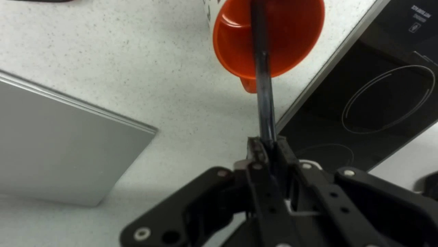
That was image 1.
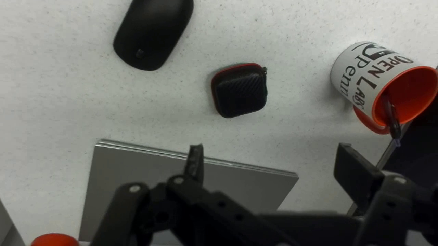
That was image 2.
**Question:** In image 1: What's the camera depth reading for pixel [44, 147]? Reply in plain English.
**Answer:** About 34.5 centimeters from the camera.

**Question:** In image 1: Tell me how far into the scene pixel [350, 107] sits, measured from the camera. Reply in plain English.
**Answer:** That's 40.0 centimeters.

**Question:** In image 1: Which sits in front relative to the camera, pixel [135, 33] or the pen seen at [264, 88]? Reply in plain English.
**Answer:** The pen seen at [264, 88] is in front.

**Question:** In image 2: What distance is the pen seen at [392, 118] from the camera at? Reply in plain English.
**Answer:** Maybe 32.0 centimeters.

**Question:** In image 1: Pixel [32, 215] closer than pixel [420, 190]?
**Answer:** yes

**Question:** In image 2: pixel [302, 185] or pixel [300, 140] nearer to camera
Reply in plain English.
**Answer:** The closer one is pixel [300, 140].

